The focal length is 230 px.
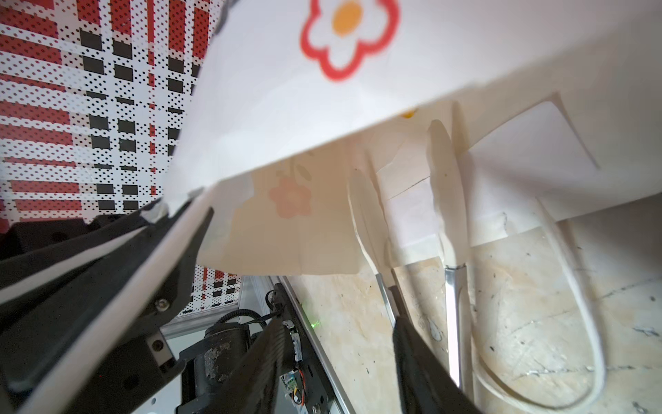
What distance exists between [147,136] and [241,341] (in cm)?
37.1

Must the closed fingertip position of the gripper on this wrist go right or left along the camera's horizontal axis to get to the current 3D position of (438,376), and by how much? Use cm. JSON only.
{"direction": "right", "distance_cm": 3.0}

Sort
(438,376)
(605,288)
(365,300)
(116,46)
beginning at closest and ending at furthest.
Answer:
1. (438,376)
2. (605,288)
3. (365,300)
4. (116,46)

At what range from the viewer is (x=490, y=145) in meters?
0.154

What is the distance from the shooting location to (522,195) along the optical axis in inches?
5.51

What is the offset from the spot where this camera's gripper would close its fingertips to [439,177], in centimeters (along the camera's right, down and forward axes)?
(7.1, -6.7, 6.1)

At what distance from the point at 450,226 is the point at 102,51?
519mm

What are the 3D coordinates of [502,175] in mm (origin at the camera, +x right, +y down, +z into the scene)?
(107, -17, 148)

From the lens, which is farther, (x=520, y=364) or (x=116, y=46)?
(x=116, y=46)

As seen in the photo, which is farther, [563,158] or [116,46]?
[116,46]

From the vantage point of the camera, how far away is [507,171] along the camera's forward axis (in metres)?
0.146

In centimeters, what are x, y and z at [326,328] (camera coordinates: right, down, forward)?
(-1.2, 15.8, 31.1)

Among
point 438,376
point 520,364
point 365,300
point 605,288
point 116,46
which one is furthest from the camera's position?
point 116,46

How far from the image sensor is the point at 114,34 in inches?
13.63

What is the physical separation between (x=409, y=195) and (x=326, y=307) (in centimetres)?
19.1

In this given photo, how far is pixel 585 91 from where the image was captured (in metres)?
0.118

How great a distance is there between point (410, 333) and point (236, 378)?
0.188 feet

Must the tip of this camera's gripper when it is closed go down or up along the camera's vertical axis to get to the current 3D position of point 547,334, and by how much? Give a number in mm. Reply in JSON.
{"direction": "down", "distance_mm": 19}

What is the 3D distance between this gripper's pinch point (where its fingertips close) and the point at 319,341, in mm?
269

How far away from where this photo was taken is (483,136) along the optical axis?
15.7 cm

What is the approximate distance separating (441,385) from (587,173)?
0.129 metres

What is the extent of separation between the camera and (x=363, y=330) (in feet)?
0.827

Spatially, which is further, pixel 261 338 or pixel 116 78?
pixel 116 78

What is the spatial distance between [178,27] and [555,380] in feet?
1.902

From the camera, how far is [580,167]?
12.0cm

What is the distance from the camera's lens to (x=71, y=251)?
0.084m

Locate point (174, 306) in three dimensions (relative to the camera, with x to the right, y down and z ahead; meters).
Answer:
(-0.088, 0.053, 0.127)
